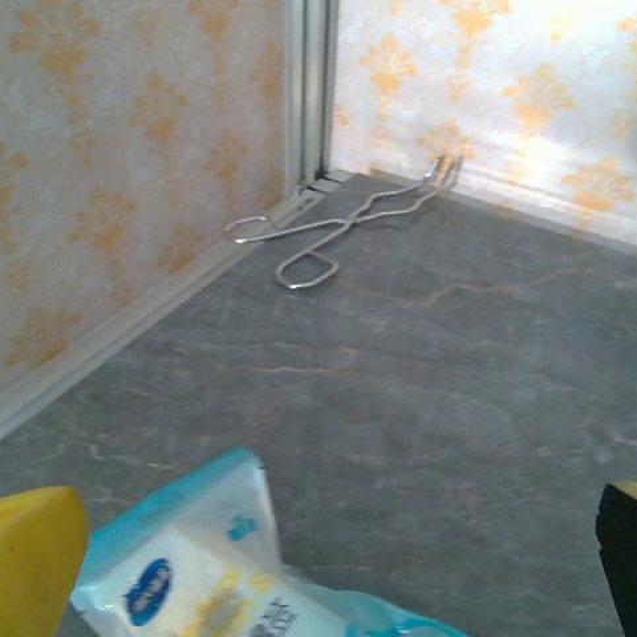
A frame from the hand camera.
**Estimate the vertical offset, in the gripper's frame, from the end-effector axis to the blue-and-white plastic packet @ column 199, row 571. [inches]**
down 4.2

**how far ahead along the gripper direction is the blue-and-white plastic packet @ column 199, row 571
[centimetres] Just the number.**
7.1

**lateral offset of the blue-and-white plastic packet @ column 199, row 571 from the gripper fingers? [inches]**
left 2.1

